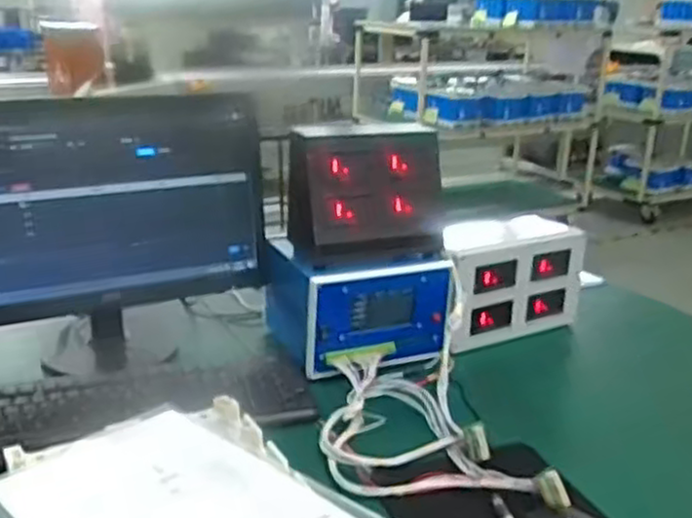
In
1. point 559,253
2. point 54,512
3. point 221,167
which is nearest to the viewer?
point 54,512

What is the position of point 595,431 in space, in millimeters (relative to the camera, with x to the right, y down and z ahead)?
(416, 289, 1269)

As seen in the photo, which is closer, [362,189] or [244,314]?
[362,189]

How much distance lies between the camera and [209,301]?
1167mm

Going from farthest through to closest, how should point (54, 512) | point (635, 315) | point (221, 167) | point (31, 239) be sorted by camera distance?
point (635, 315)
point (221, 167)
point (31, 239)
point (54, 512)

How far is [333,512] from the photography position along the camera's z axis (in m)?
0.475

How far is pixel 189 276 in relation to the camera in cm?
99.6

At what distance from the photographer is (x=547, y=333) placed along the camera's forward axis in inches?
45.12

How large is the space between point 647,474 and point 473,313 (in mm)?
434

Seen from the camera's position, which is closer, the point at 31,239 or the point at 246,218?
the point at 31,239

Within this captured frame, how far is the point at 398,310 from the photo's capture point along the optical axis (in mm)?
971

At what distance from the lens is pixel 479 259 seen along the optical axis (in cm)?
102.8

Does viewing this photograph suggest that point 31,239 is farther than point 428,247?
No

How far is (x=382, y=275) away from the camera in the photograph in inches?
37.32

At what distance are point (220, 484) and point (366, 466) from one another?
319 millimetres

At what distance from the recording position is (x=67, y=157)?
893mm

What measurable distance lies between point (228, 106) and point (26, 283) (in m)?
0.340

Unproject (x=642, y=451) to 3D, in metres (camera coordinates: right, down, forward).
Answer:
(0.473, 0.307, 1.219)

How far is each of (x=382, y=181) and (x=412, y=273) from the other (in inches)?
4.94

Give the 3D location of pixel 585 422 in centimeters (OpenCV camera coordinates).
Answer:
(40.5, 27.7, 128.8)

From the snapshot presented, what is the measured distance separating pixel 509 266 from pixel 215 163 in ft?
1.424

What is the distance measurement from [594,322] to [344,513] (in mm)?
937

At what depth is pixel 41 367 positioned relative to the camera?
96.3 centimetres
